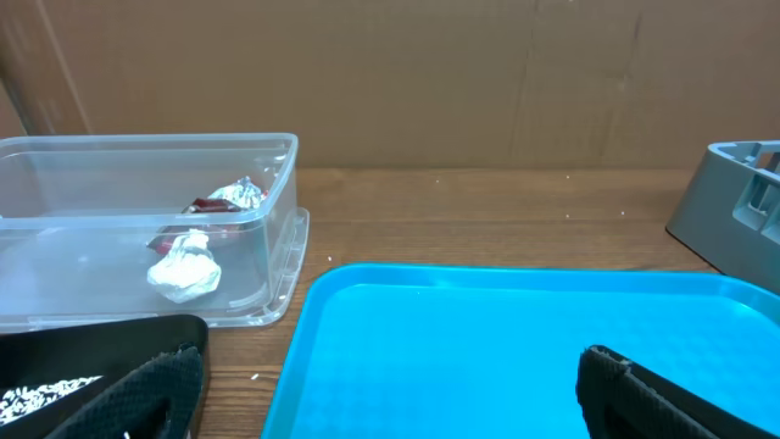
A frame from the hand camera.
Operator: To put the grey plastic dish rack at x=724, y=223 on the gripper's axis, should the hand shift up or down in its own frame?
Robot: down
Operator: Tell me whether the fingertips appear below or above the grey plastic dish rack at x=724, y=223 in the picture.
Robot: below
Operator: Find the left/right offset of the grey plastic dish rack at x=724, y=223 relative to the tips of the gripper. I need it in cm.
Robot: 33.3 centimeters right
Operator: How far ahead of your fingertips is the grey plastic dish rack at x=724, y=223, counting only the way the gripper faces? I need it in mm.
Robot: roughly 280 millimeters
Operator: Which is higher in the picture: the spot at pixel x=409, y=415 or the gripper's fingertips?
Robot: the gripper's fingertips
